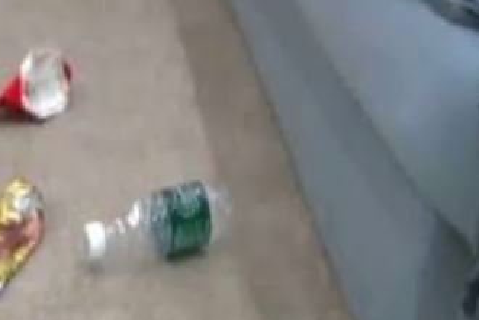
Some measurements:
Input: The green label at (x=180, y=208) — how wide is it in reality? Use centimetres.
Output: 7.0 cm
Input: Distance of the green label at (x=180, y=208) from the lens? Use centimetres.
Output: 82.5 cm
